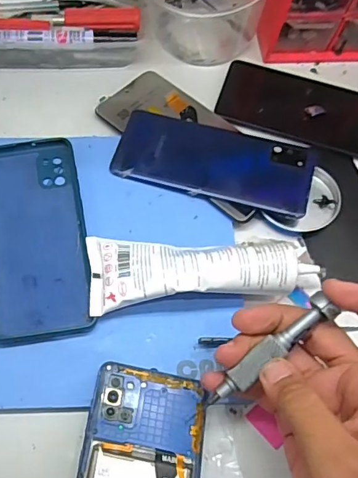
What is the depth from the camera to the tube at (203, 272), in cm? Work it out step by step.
Edges: (89, 283), (321, 269)
Physical size across the view ~ 16.2 cm
Size in the image = sqrt((321 - 89)**2 + (283 - 269)**2) = 232 px
Focal length ~ 470 px
Distance = focal length * physical size / size in the image = 470 * 16.2 / 232 = 32.8 cm
